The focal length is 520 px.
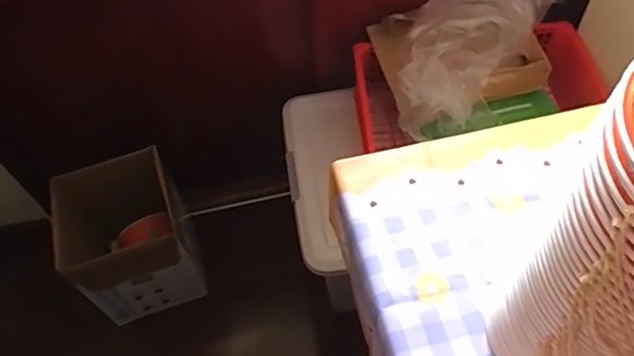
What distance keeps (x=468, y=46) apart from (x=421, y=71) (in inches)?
5.38

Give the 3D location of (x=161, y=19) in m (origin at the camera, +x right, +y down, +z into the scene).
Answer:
(-0.288, -0.295, 0.971)

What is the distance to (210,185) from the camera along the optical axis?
1388mm

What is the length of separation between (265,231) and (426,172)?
93.0 centimetres

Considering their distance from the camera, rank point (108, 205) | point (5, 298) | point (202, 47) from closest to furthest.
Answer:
1. point (202, 47)
2. point (108, 205)
3. point (5, 298)

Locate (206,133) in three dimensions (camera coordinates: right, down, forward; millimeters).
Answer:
(-270, -109, 1281)

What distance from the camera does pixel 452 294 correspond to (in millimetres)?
544

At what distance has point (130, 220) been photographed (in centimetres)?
125.2

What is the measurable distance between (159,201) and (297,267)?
1.615 feet

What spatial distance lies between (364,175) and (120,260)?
636mm

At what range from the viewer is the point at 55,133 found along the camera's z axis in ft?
3.60

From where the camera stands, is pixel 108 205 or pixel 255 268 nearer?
pixel 108 205

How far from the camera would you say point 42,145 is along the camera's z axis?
3.634ft

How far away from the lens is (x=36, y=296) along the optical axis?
1359mm

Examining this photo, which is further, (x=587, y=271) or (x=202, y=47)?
(x=202, y=47)

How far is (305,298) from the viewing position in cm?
157.5

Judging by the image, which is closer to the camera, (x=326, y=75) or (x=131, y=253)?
(x=131, y=253)

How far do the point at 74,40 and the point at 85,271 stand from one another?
1.435 feet

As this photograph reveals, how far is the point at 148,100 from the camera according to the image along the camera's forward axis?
1135mm

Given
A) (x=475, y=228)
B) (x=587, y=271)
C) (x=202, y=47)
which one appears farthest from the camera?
(x=202, y=47)

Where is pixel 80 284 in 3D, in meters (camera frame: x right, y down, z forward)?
(-0.471, 0.212, 1.041)

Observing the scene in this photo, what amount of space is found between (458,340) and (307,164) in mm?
606

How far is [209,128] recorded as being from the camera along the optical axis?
1274 mm
